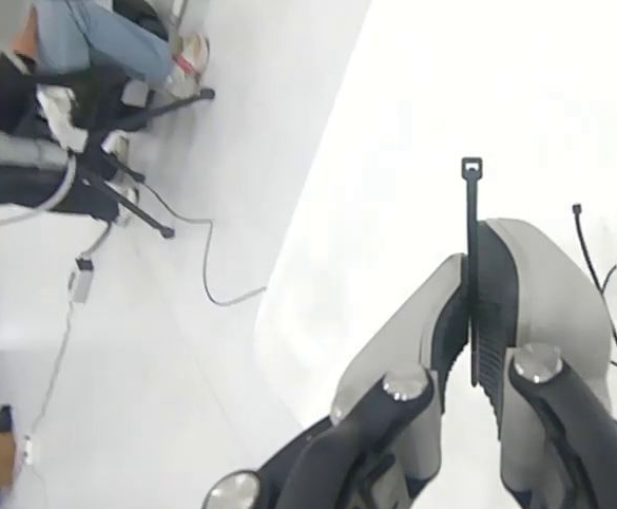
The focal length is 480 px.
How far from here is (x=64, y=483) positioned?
325.5 cm

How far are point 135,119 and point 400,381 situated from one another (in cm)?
253.5

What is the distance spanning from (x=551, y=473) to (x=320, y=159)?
398 millimetres

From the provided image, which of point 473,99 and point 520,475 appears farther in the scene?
point 473,99

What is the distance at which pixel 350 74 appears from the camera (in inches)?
16.72

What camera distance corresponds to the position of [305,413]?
443 mm

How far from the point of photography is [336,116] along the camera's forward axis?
436 millimetres

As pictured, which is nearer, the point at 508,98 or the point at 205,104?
the point at 508,98

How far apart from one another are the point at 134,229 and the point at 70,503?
1565 millimetres

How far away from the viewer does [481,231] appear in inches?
4.40

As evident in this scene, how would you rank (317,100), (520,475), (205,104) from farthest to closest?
1. (205,104)
2. (317,100)
3. (520,475)

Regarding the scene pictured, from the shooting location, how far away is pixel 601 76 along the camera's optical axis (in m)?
0.233

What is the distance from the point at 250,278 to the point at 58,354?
2050 millimetres

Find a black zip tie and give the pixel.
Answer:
(471, 194)

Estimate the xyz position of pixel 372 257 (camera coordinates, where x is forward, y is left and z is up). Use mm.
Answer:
(383, -54, -2)

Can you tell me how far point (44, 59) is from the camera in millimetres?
2160

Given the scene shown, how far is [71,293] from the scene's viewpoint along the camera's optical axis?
3408 mm

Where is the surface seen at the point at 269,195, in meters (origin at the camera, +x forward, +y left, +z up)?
(1.855, 0.115, 0.214)
